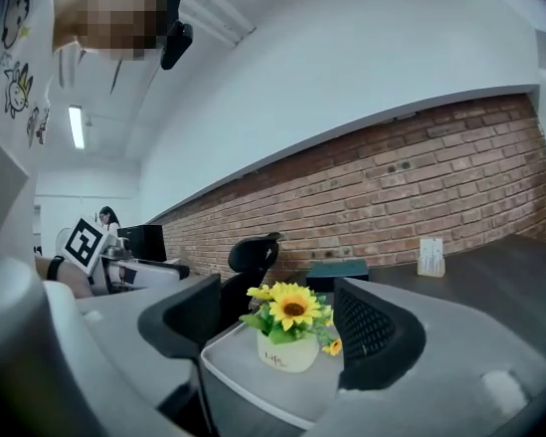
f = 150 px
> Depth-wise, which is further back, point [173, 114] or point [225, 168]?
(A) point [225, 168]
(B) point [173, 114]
B
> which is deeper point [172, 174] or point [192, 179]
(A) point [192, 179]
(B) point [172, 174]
B
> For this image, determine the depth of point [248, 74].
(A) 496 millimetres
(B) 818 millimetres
B
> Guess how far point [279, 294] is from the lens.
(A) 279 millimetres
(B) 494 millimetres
A
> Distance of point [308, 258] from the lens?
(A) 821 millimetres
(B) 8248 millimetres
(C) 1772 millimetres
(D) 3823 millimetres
A
